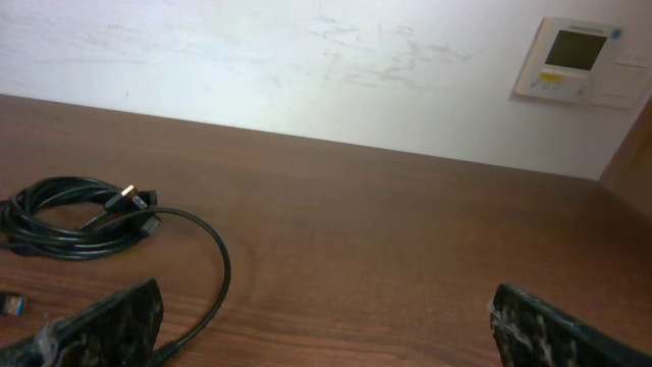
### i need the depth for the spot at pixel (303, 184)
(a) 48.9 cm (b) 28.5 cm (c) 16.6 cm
a

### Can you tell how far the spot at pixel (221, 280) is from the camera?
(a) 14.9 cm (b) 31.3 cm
b

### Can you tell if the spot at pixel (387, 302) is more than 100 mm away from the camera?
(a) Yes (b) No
a

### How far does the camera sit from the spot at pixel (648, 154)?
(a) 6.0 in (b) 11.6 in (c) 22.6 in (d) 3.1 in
c

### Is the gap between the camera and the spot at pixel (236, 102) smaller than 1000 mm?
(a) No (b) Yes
b

